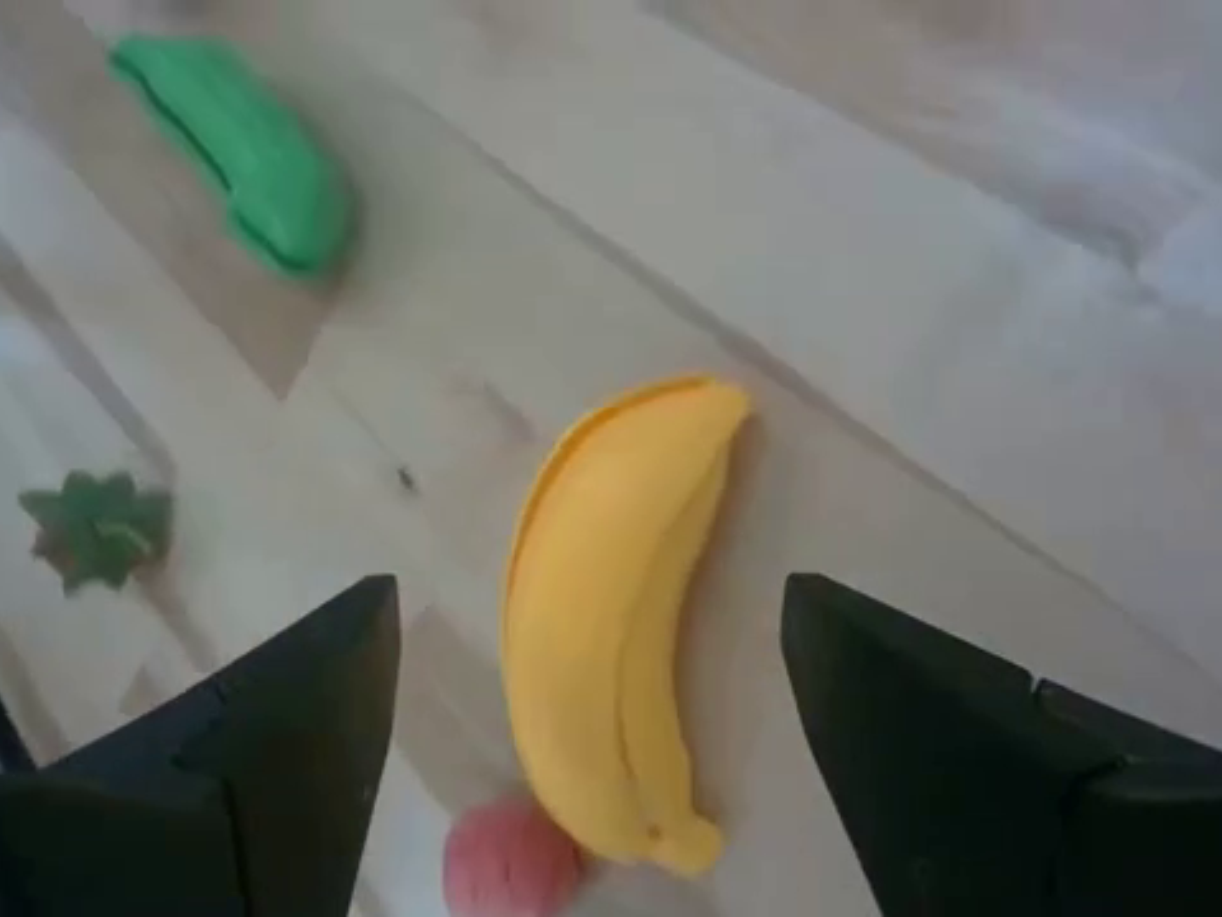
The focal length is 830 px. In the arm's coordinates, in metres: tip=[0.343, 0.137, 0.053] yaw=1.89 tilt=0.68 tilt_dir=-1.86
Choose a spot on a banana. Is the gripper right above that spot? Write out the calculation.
Banana: at (619, 650)
Where the gripper would land: (752, 561)
Error right in the picture ≈ -0.016 m
Error up in the picture ≈ -0.015 m
Picture right, in the arm's axes = (cos(yaw), sin(yaw)) = (cos(1.89), sin(1.89)) = (-0.314, 0.949)
Picture up, in the arm's axes = (-sin(yaw), cos(yaw)) = (-0.949, -0.314)
Move = error right × picture right + error up × picture up = -0.016 × (-0.314, 0.949) + (-0.015) × (-0.949, -0.314) = (0.019, -0.010) m
New position = tip + move = (0.343, 0.137) + (0.019, -0.010) = (0.362, 0.127) m
Distance to move = √(0.019² + (-0.010)²) = 0.021 m
Lined up (within 0.02 m)? 0.021 ≥ 0.02, so no
